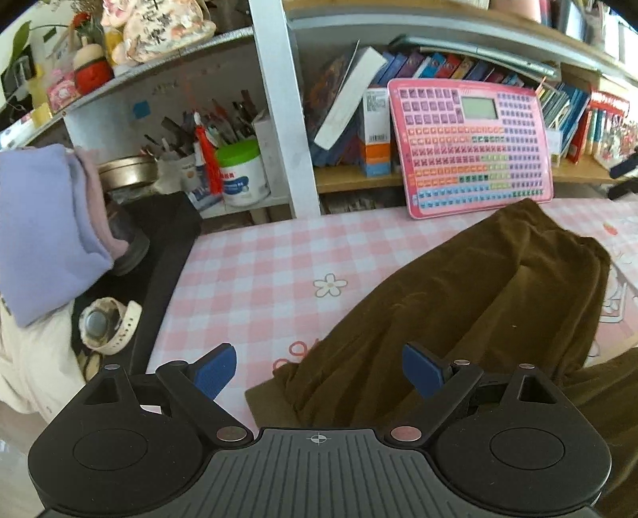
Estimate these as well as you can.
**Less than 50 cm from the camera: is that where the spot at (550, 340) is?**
Yes.

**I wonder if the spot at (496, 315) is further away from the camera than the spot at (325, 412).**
Yes.

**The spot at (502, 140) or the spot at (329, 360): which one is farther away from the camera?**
The spot at (502, 140).

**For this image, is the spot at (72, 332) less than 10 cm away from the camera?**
No.

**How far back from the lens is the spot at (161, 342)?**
31.6 cm.

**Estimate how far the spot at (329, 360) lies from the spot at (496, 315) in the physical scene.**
16.8 cm.

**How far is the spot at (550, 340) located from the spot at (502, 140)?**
34.1 cm.

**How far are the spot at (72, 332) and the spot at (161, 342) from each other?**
13.0 cm.

